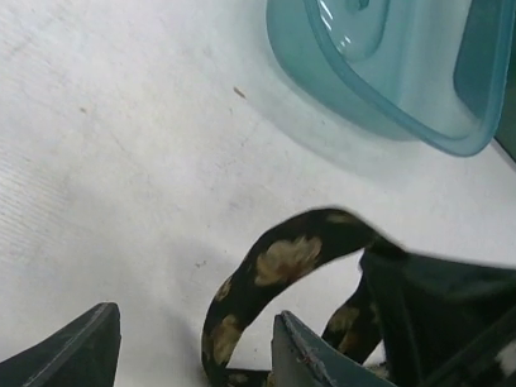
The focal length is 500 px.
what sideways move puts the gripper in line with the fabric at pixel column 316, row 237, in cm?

6cm to the right

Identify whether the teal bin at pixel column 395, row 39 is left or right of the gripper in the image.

right

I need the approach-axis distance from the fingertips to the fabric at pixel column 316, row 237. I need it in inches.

approx. 3in

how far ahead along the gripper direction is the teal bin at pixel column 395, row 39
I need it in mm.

approx. 385mm

